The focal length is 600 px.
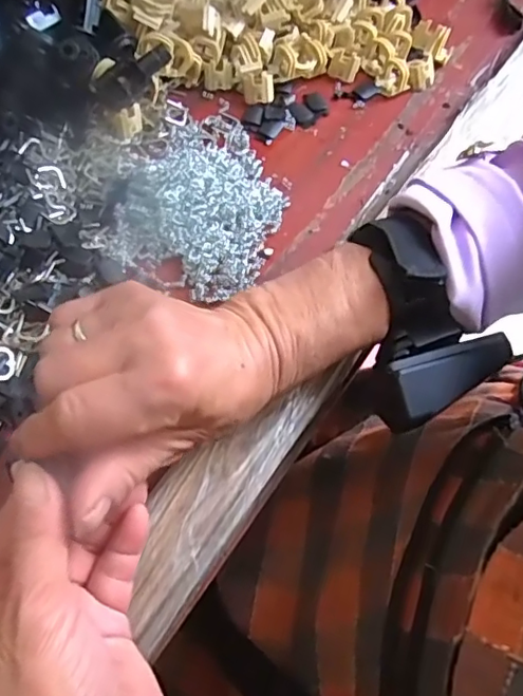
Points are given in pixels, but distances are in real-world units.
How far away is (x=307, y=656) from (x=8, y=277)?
0.847 ft

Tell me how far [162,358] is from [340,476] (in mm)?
189

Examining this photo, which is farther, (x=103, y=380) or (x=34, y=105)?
(x=34, y=105)

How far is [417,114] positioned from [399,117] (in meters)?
0.017

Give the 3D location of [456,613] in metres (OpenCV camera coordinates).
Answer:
(0.079, 0.108, 0.264)

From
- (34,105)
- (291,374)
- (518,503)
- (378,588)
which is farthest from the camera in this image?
(34,105)

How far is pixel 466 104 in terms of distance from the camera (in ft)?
1.412

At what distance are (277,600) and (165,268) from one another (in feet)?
0.654

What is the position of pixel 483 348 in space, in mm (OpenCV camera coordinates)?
(105, -1, 293)

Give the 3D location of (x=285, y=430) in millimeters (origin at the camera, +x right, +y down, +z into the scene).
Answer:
(11, 41, 311)

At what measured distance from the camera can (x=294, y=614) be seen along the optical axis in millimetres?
335

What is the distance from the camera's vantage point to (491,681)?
17.6 centimetres

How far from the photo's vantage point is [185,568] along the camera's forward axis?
28.1 centimetres

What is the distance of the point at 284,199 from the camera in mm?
389

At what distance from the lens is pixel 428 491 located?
12.32 inches

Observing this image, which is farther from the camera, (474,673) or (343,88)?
(343,88)

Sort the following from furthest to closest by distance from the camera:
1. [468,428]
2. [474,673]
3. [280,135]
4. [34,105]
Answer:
[280,135] → [34,105] → [468,428] → [474,673]

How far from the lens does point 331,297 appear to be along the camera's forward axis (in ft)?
0.885

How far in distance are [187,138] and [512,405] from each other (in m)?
0.268

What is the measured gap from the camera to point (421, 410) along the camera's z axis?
0.276 m

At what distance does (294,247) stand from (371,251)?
0.356 ft

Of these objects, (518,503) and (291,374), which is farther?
(291,374)

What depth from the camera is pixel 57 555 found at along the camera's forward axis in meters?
0.202
